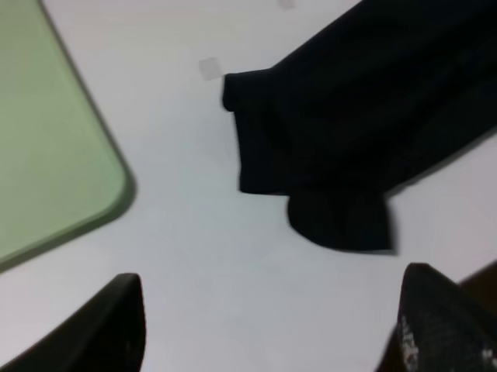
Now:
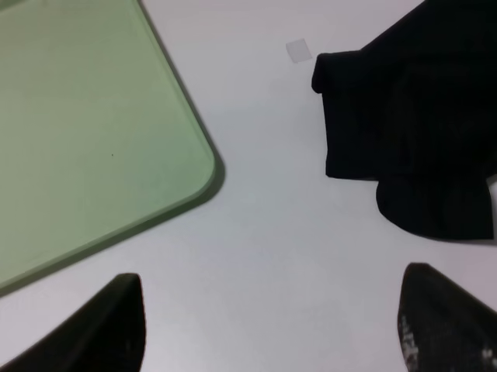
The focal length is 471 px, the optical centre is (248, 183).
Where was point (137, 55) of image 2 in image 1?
[41, 66]
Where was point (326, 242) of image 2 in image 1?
[238, 256]
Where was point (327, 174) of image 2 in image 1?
[239, 189]
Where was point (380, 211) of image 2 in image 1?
[291, 225]
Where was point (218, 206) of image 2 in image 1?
[129, 223]
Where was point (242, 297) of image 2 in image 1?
[154, 316]
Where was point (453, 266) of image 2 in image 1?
[355, 276]
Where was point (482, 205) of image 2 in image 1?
[380, 217]
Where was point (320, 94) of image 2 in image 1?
[231, 113]
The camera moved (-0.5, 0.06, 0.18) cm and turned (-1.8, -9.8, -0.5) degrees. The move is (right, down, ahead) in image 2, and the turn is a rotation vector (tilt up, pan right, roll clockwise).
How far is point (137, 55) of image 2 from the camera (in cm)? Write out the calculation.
Match in image 1: (41, 66)
Lens distortion: small
With the camera's turn undone = (41, 66) rotated by (1.8, 9.8, 0.5) degrees = (131, 56)
Parallax in x = 131 − 137 = -6 px, too small to triangulate
Depth by eye ≈ 50.6 cm
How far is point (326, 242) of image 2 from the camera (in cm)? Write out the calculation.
Match in image 1: (238, 256)
Lens distortion: small
With the camera's turn undone = (238, 256) rotated by (1.8, 9.8, 0.5) degrees = (318, 242)
Parallax in x = 318 − 326 = -8 px, too small to triangulate
Depth by eye ≈ 37.7 cm
